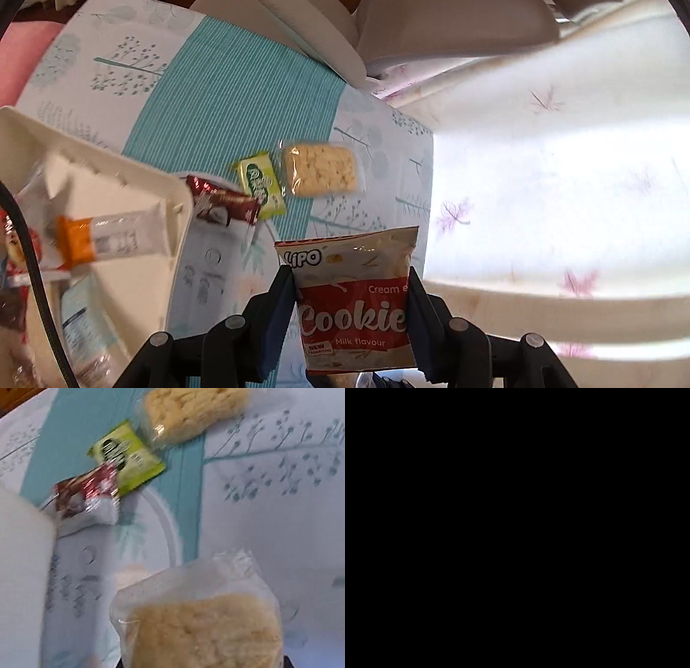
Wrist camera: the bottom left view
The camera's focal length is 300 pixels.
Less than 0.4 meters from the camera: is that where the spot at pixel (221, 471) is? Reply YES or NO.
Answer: YES
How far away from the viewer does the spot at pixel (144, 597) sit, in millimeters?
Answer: I'd estimate 110 millimeters.
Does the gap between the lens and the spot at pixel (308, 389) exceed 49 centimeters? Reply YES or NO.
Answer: NO
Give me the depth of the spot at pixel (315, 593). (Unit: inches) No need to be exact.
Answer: Depth: 7 inches.
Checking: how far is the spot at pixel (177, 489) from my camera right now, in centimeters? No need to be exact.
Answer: About 24 centimeters from the camera.
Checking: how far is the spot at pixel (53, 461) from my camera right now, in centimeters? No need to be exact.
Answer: I'd estimate 33 centimeters.
